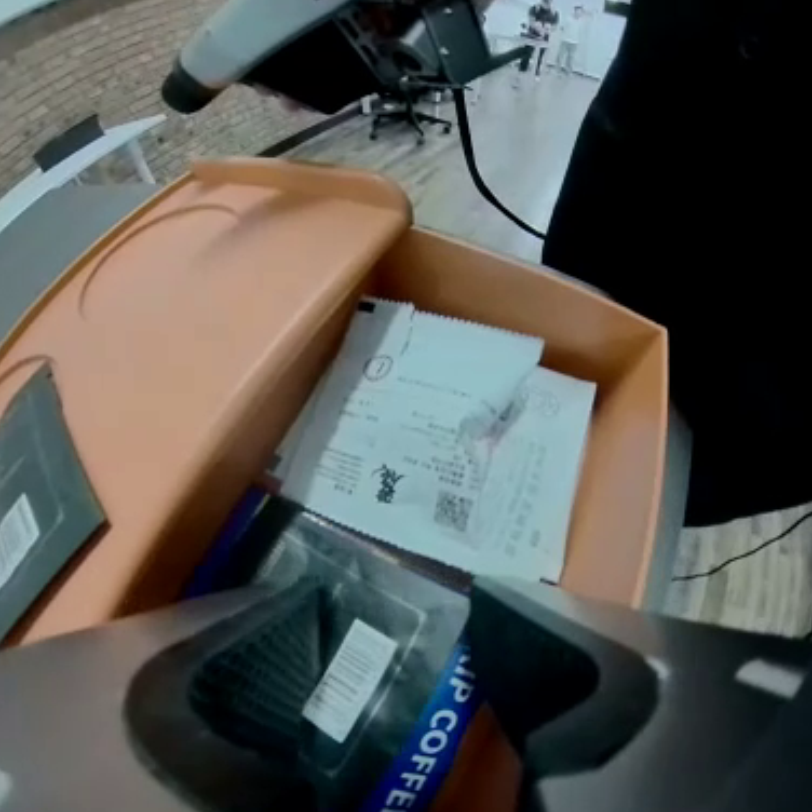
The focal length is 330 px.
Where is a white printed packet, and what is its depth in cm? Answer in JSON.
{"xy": [445, 445], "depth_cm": 11.1}
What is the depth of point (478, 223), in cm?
139.3
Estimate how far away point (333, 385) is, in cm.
13.5
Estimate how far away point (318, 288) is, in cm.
10.1
